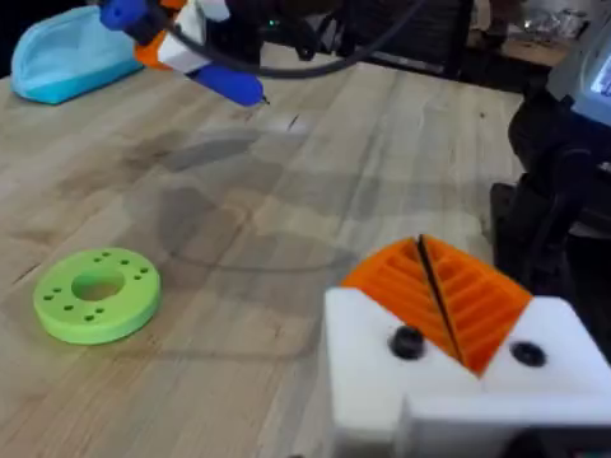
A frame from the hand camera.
Looking through the camera, the spot at pixel (405, 185) is about 22.1 in away.
Between the spot at pixel (285, 106) and the spot at pixel (484, 180), the one that lies farther from the camera is the spot at pixel (285, 106).
The spot at pixel (292, 140) is at a depth of 24.4 in.
Measured from the camera, the spot at pixel (40, 317) is 12.7 in away.
The real-world distance between the spot at pixel (354, 244) and the spot at pixel (405, 185) is approximately 5.7 in.
The Euclidean distance from the spot at pixel (484, 180) to the spot at pixel (285, 106) measures 12.1 in.
Measured point to point, the spot at pixel (40, 317) and the spot at pixel (64, 222) are 5.3 in apart.
